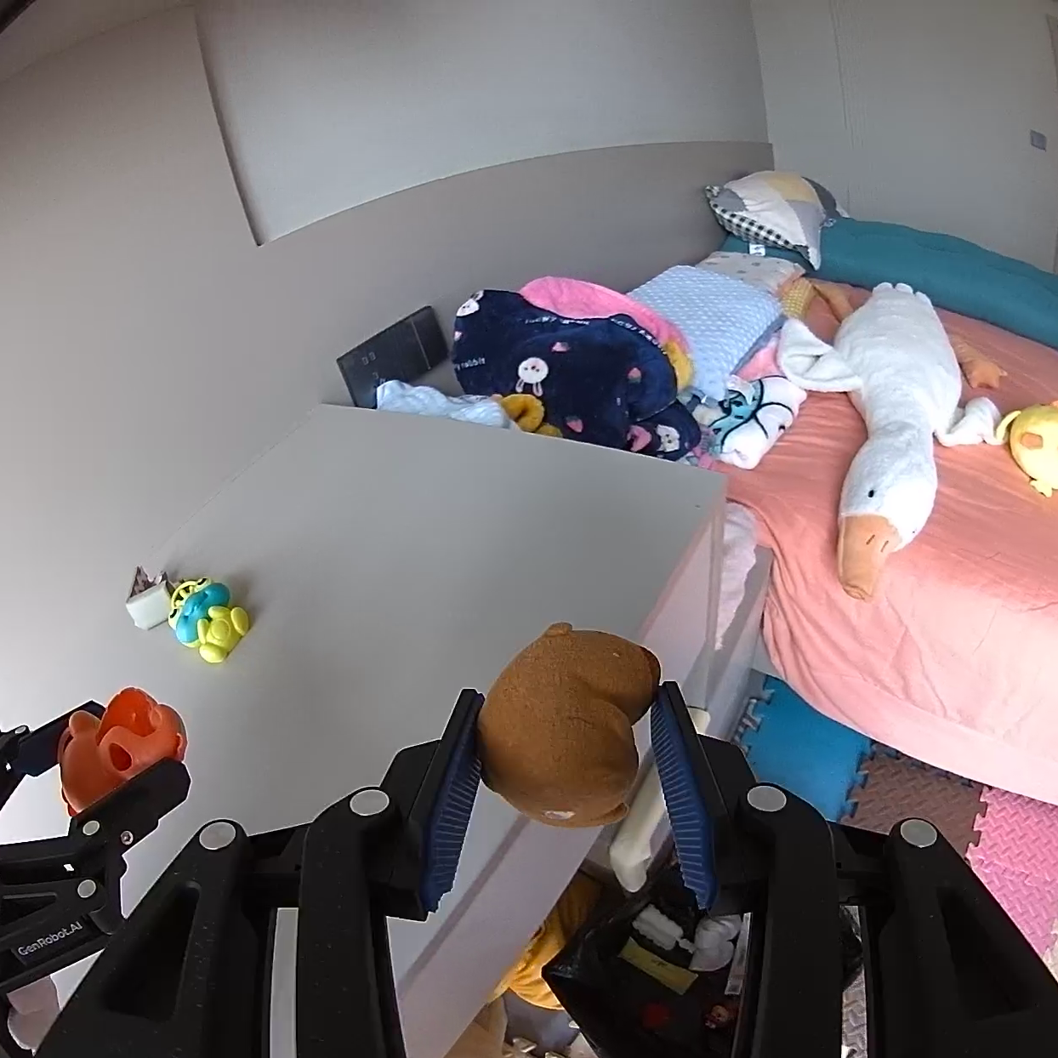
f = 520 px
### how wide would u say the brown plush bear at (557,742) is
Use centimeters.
roughly 3.2 centimeters

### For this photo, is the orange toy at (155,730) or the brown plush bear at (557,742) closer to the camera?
The brown plush bear, by the look of it.

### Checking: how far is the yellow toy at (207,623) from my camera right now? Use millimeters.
It's roughly 301 millimeters from the lens.

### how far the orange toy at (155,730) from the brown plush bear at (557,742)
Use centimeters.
Estimated: 15.6 centimeters.

